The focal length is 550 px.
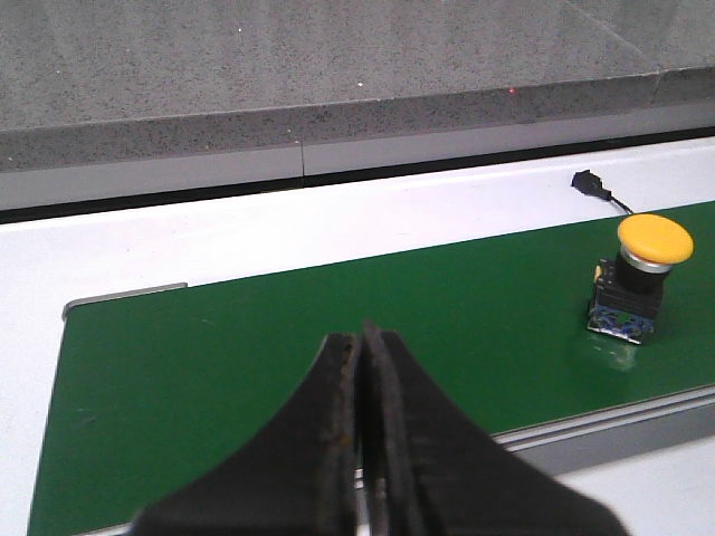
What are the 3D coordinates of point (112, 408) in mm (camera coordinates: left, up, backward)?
(137, -92, -307)

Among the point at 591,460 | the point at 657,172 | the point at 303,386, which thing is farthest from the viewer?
the point at 657,172

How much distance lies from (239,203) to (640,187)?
1.368ft

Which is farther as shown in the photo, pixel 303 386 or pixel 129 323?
pixel 129 323

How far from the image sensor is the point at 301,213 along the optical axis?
1.773 feet

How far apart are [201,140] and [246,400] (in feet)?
0.919

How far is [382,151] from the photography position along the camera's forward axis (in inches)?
22.51

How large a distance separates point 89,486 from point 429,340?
0.200 metres

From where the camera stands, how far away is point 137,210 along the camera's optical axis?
539mm

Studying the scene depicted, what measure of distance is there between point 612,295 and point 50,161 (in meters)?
0.467

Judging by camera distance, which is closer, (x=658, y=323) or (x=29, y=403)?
(x=658, y=323)

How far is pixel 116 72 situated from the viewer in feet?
1.793

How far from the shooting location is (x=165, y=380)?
321 millimetres

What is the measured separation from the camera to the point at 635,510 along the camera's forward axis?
0.331 metres

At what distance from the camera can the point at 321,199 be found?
55.7 centimetres

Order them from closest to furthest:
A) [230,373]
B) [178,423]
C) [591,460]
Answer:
[178,423] < [230,373] < [591,460]

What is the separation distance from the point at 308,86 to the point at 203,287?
0.811 feet

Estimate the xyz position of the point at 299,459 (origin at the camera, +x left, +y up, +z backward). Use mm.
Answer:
(7, -27, -69)

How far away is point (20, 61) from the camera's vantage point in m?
0.560

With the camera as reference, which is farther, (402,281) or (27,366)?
(27,366)

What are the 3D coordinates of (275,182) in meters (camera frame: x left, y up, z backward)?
(0.087, 0.063, -0.571)

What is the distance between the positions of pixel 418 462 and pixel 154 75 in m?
0.551

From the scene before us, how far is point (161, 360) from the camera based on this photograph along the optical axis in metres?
0.331
